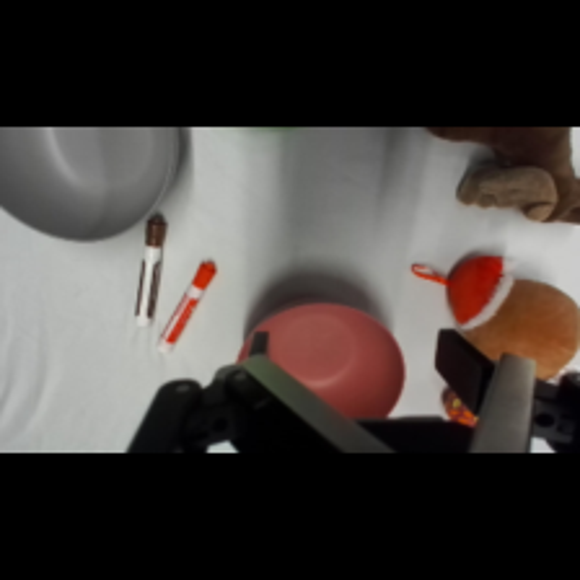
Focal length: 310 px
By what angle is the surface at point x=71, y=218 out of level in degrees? 72
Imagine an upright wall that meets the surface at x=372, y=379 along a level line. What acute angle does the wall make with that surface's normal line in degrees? 50
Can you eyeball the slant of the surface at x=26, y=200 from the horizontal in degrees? 73
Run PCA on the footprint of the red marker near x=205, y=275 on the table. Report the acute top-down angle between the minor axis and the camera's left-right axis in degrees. 30
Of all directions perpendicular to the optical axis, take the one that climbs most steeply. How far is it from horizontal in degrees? 20
